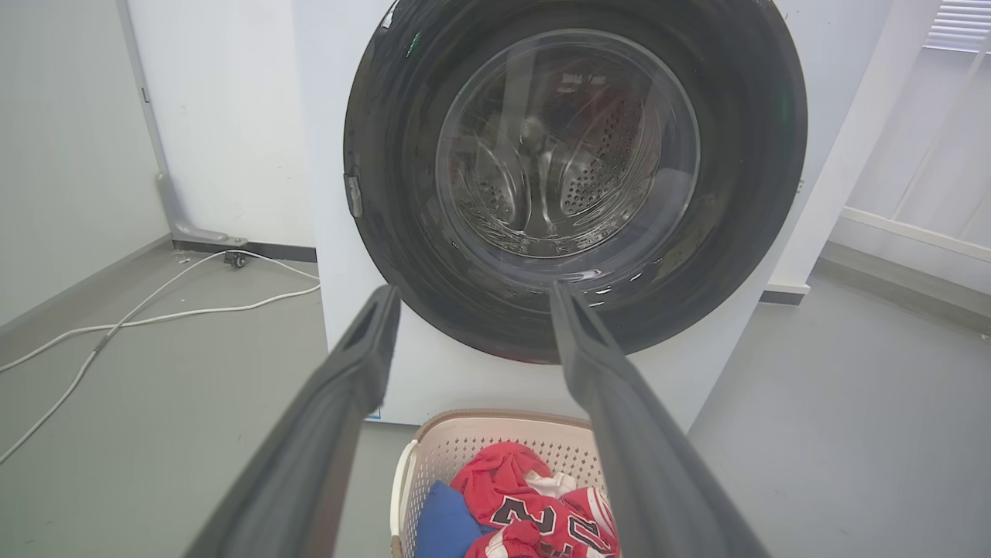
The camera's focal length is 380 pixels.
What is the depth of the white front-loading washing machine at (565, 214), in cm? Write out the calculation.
Real span ≈ 54.7 cm
Edge pixels: (314, 214), (787, 214)
Span in the image = 787 - 314 = 473 px
Depth = focal length × real span / span in the image = 380 × 54.7 / 473 = 43.9 cm
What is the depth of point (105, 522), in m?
0.496
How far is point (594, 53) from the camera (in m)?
0.395
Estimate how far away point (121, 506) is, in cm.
51.9
